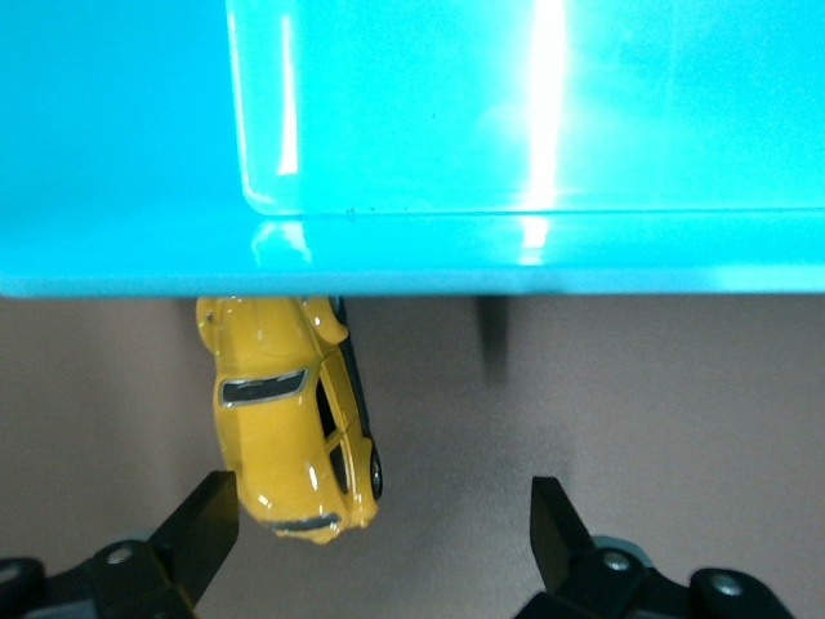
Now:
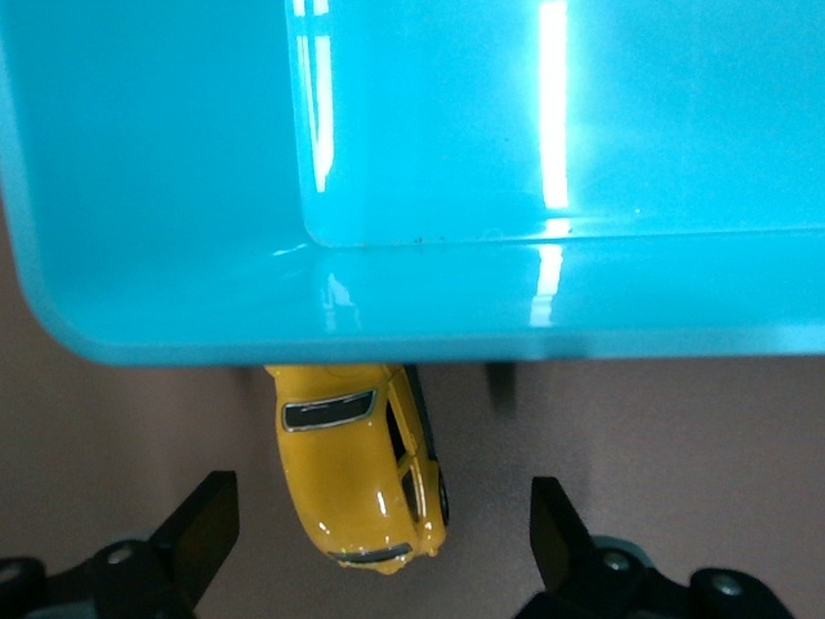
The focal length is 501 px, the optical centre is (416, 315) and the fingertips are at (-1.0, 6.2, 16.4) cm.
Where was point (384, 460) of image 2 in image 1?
[312, 435]
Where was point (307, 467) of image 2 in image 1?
[241, 440]
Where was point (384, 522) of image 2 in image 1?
[315, 494]
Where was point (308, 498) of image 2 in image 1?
[242, 470]
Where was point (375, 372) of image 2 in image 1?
[308, 352]
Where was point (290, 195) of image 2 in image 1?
[231, 168]
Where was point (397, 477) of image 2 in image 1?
[325, 452]
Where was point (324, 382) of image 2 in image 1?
[260, 361]
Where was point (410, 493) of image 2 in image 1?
[339, 467]
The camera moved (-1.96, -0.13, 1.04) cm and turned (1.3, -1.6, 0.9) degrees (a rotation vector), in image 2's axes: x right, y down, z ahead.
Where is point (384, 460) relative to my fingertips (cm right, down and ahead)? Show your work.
Same point in image 1: (312, 435)
Lens distortion: small
Without the rotation = (312, 435) rotated by (-1.3, 1.6, -0.9) degrees = (328, 448)
Disparity in x = 328 - 384 = -56 px
Pixels from centre = 328 - 416 = -88 px
Depth = (focal length * move right - pixels from centre * move ahead) / disparity = (501 * (-1.96) - (-88) * 1.04) / (-56) = (-981.96 - (-91.52)) / (-56) = -890.44 / (-56) = 15.9 cm
Right of the camera = (x - centre x) * depth / focal length = (384 - 416) * 15.9 / 501 = -1.0 cm
Down from the camera = (y - centre y) * depth / focal length = (460 - 315) * 15.9 / 501 = 4.6 cm
Offset = (right, down, depth) - fingertips = (-1.0, 4.6, 15.9) - (-1.0, 6.2, 16.4) = (0.0, -1.6, -0.5) cm
If I closed now, would that point be between the fingertips? maybe
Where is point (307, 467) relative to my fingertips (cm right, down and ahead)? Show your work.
Same point in image 1: (241, 440)
Lens distortion: small
Without the rotation = (241, 440) rotated by (-1.3, 1.6, -0.9) degrees = (258, 454)
Disparity in x = 258 - 307 = -49 px
Pixels from centre = 258 - 416 = -158 px
Depth = (focal length * move right - pixels from centre * move ahead) / disparity = (501 * (-1.96) - (-158) * 1.04) / (-49) = (-981.96 - (-164.32)) / (-49) = -817.64 / (-49) = 16.7 cm
Right of the camera = (x - centre x) * depth / focal length = (307 - 416) * 16.7 / 501 = -3.6 cm
Down from the camera = (y - centre y) * depth / focal length = (467 - 315) * 16.7 / 501 = 5.1 cm
Offset = (right, down, depth) - fingertips = (-3.6, 5.1, 16.7) - (-1.0, 6.2, 16.4) = (-2.6, -1.1, 0.3) cm
If I closed now, would that point be between the fingertips? maybe
